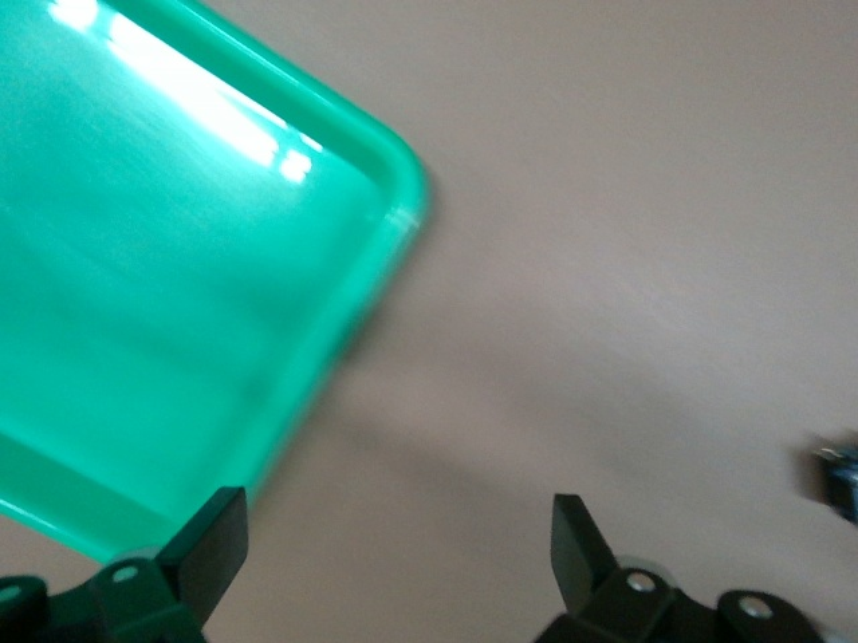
The fingertips would draw level with the green tray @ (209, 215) after a forward move of 0.094 m.
Aiming the tool tip at the green tray without moving forward requires 0.097 m to the left and 0.108 m up.
